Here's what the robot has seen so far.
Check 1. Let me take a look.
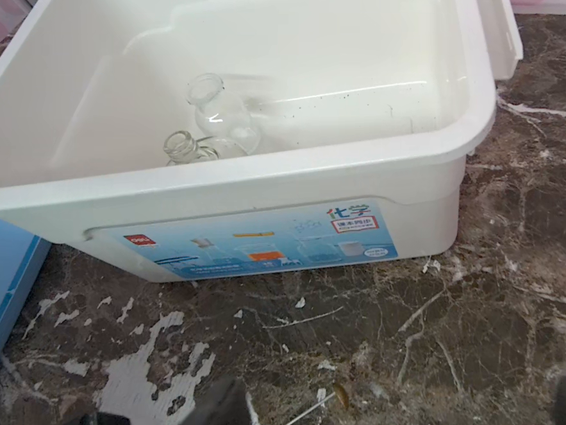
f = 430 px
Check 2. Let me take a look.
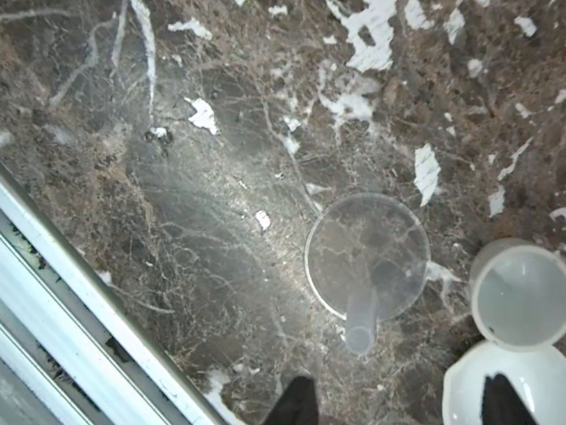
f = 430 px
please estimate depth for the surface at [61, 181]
Approx. 241 millimetres.

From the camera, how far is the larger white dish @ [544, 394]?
Approx. 193 millimetres.

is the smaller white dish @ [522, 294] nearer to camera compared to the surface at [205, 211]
Yes.

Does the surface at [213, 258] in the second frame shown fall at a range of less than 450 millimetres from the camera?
Yes.

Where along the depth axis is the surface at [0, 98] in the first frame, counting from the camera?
Approx. 336 millimetres.

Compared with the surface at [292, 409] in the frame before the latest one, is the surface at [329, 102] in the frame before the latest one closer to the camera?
No.

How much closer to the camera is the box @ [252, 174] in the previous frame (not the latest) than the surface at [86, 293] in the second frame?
34 millimetres.

